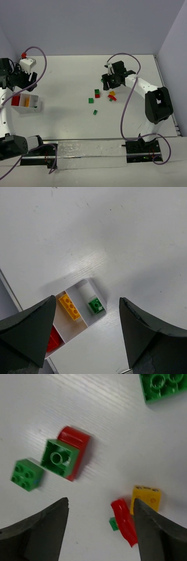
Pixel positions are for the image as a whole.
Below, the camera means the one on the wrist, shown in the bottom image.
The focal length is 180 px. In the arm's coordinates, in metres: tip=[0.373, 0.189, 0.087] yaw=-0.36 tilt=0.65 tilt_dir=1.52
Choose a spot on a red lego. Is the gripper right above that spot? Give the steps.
Red lego: pixel (124, 521)
Where the gripper would land: (116, 479)
Offset right in the image ≈ 0.014 m
Offset up in the image ≈ -0.045 m
Image right, in the arm's axes = (cos(yaw), sin(yaw)) = (cos(-0.36), sin(-0.36)) = (0.936, -0.352)
Image up, in the arm's axes = (-sin(yaw), cos(yaw)) = (0.352, 0.936)
Move = offset right * image right + offset up * image up = 0.014 * (0.936, -0.352) + (-0.045) * (0.352, 0.936) = (-0.003, -0.047) m
New position = tip + move = (0.373, 0.189) + (-0.003, -0.047) = (0.370, 0.142) m
Length of the move = sqrt((-0.003)^2 + (-0.047)^2) = 0.047 m
Lined up (within 0.02 m)? 0.047 >= 0.02, so no
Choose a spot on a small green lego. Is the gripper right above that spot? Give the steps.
Small green lego: pixel (27, 474)
Where the gripper would land: (116, 479)
Offset right in the image ≈ -0.116 m
Offset up in the image ≈ 0.004 m
Image right, in the arm's axes = (cos(yaw), sin(yaw)) = (cos(-0.36), sin(-0.36)) = (0.936, -0.352)
Image up, in the arm's axes = (-sin(yaw), cos(yaw)) = (0.352, 0.936)
Move = offset right * image right + offset up * image up = -0.116 * (0.936, -0.352) + 0.004 * (0.352, 0.936) = (-0.107, 0.045) m
New position = tip + move = (0.373, 0.189) + (-0.107, 0.045) = (0.266, 0.234) m
Length of the move = sqrt((-0.107)^2 + 0.045^2) = 0.116 m
Lined up (within 0.02 m)? 0.116 >= 0.02, so no
